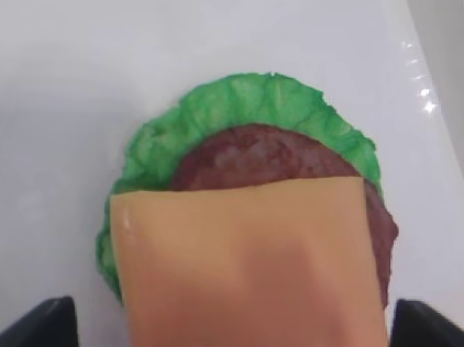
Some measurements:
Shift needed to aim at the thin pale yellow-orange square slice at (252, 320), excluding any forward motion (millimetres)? Right: 5 mm, down: 13 mm.
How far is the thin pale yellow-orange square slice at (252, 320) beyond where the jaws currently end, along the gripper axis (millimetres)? Around 18 mm.
